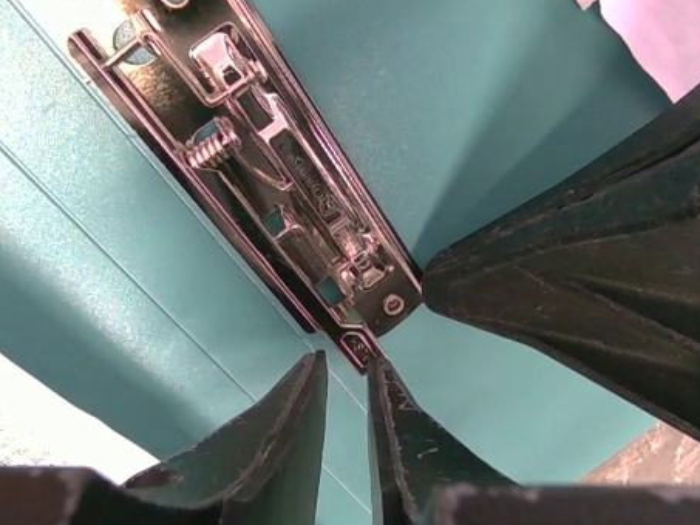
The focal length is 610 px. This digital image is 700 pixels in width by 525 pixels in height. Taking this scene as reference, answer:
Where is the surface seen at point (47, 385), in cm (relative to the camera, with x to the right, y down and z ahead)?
(-7.2, 2.9, 14.4)

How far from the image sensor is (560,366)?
183mm

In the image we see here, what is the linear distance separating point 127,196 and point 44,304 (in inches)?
1.25

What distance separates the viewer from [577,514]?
0.032 m

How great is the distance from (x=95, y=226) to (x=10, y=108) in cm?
2.8

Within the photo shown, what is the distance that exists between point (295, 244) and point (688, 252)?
0.269 ft

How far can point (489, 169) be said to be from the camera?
0.491 ft

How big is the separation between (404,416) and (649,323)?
0.185 feet

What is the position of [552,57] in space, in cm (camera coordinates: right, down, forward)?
(4.7, -4.8, 14.2)

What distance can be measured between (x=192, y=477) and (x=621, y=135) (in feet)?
0.444

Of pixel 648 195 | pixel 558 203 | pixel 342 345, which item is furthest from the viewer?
pixel 342 345

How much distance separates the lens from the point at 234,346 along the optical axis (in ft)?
0.502

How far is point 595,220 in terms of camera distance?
0.113m

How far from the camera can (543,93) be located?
0.477 feet

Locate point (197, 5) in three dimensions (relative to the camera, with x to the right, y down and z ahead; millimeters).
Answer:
(-29, -49, 119)

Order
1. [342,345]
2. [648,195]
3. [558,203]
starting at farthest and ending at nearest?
[342,345] > [558,203] > [648,195]

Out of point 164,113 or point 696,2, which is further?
point 696,2

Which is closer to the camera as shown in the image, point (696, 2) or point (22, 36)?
point (22, 36)

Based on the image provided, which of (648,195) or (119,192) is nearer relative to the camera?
(648,195)

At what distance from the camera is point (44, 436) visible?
0.149 metres

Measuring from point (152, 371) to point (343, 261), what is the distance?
5.5 centimetres

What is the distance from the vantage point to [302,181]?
0.450 feet

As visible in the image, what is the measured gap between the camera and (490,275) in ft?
0.436
